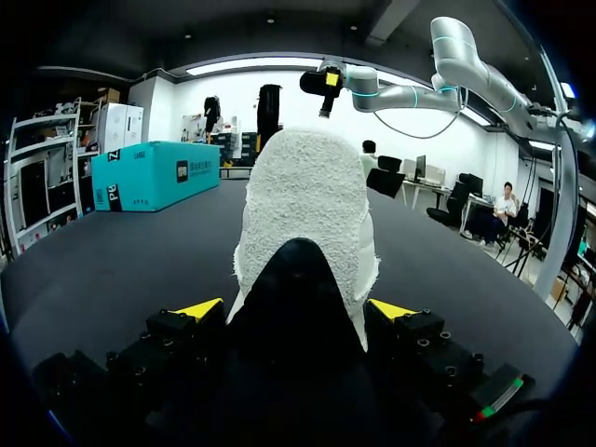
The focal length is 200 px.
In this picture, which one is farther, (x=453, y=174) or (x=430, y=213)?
(x=453, y=174)

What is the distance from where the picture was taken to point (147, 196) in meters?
0.339

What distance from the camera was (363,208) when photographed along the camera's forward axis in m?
0.071

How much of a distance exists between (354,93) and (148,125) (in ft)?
11.000

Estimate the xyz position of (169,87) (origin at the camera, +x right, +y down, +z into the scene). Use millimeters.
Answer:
(-2394, -2670, 2388)

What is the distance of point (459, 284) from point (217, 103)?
9.475ft

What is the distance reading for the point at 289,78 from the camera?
2585 millimetres

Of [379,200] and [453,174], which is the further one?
[453,174]

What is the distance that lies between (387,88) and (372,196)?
42.8 cm

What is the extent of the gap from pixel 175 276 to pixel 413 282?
24.8 centimetres

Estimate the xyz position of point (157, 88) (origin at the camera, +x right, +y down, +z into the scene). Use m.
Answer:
(-2.408, -2.452, 2.104)

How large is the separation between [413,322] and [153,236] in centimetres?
32.1

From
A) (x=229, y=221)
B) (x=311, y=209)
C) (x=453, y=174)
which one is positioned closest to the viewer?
(x=311, y=209)

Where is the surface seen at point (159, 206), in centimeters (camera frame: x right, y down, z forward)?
(-30.5, -5.0, 36.2)

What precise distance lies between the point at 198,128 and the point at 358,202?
372.2 centimetres

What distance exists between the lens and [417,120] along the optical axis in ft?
8.829

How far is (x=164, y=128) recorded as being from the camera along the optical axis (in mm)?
2652

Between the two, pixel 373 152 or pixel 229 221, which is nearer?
pixel 229 221

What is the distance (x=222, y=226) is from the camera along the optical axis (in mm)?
302

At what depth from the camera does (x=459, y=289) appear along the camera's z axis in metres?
0.161

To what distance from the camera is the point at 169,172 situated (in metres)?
0.386

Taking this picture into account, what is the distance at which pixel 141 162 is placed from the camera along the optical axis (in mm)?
311

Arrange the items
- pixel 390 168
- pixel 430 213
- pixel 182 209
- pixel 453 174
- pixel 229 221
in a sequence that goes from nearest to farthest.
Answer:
1. pixel 229 221
2. pixel 182 209
3. pixel 390 168
4. pixel 430 213
5. pixel 453 174
